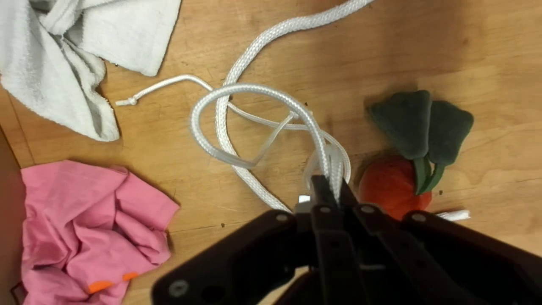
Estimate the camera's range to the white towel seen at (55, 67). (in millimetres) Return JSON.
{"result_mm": 341}
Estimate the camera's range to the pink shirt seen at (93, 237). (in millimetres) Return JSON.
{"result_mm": 371}
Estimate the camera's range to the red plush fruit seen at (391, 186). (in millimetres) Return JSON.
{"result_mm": 341}
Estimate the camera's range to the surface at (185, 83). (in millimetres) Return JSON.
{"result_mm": 382}
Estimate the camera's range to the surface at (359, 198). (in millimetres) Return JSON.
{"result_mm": 378}
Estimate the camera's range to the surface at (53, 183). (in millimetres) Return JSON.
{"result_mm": 385}
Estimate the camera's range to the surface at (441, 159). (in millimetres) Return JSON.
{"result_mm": 327}
